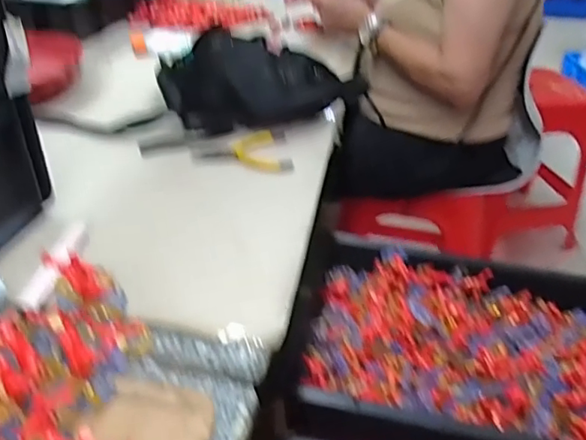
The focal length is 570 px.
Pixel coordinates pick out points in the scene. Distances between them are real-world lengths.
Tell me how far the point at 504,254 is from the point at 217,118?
118.9 cm

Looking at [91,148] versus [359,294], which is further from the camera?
[359,294]

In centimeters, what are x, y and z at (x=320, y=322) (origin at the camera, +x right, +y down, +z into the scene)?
(3.5, 13.0, 71.7)

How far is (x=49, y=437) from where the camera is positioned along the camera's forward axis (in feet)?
1.064

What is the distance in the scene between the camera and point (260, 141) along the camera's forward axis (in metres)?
0.742

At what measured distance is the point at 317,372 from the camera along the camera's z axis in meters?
0.668

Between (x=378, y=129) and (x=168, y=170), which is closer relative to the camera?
(x=168, y=170)

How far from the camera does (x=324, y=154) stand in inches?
28.45

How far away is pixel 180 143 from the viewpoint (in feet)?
2.451

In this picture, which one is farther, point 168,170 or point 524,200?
point 524,200

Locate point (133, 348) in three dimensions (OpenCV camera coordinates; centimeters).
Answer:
(-12.7, 10.3, 44.8)

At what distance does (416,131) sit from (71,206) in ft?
2.208

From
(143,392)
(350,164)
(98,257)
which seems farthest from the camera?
(350,164)

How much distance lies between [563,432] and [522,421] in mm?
44

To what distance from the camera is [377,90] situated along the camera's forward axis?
3.792ft

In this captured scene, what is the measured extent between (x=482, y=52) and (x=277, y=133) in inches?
16.92

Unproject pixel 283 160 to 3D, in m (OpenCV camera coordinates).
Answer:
(-0.012, -0.074, 0.701)

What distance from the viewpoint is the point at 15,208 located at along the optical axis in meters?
0.537

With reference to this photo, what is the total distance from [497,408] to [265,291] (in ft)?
1.108

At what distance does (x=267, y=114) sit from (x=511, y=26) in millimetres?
480

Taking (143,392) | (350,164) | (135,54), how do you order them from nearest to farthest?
(143,392), (135,54), (350,164)

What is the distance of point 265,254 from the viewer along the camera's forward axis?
1.830 ft

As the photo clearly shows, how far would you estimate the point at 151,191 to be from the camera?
0.646m
